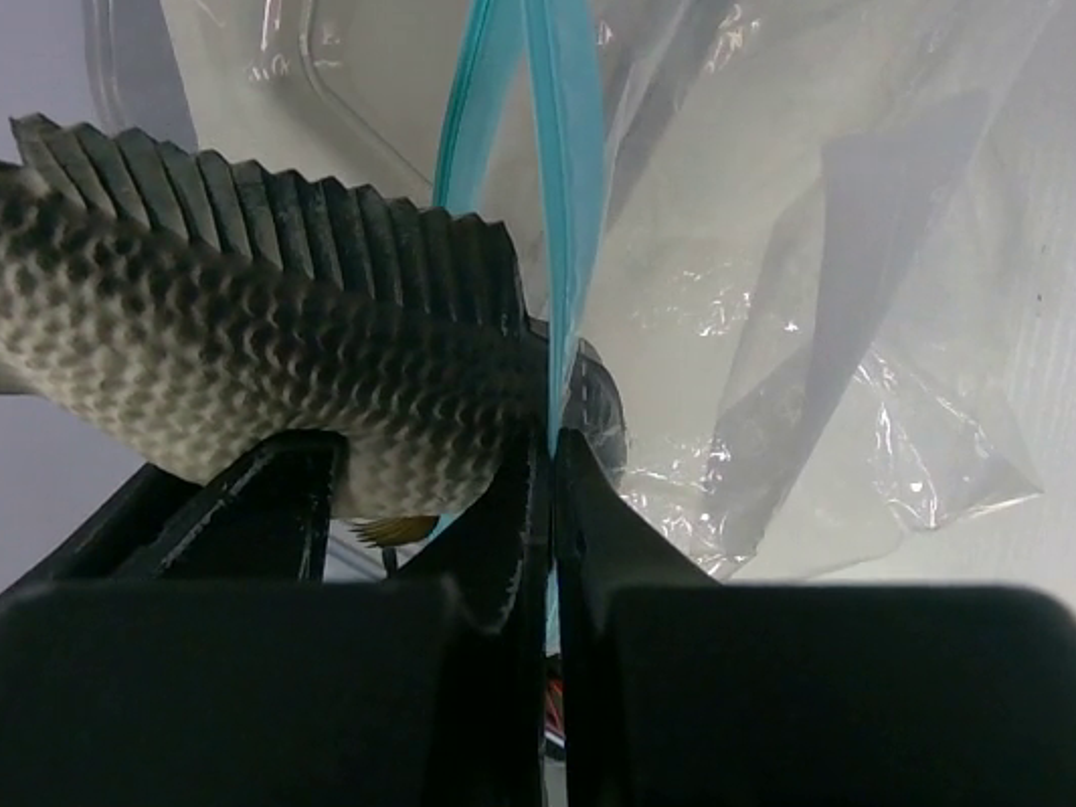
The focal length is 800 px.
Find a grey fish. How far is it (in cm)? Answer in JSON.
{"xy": [201, 304], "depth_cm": 11.6}
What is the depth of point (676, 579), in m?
0.08
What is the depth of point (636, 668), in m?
0.03
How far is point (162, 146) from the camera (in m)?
0.12
